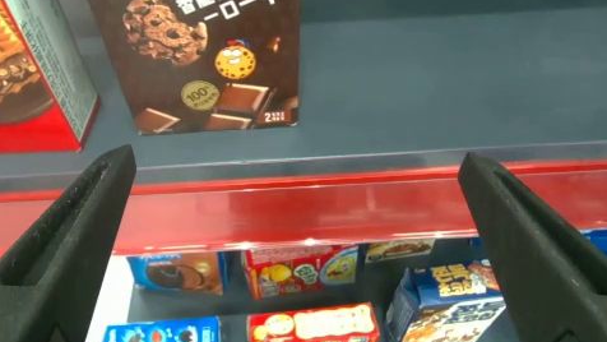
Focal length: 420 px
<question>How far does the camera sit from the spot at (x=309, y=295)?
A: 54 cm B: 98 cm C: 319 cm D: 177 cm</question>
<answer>A</answer>
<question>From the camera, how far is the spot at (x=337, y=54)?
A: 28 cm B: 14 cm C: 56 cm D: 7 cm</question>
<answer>A</answer>
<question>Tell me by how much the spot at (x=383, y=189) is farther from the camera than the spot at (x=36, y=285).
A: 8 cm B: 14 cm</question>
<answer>B</answer>
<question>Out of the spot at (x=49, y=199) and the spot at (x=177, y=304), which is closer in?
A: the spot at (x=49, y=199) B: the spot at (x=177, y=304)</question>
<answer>A</answer>
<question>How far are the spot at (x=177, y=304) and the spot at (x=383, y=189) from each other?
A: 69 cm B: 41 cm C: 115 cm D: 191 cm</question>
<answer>B</answer>
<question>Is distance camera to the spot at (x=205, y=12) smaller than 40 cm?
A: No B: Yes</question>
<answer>B</answer>
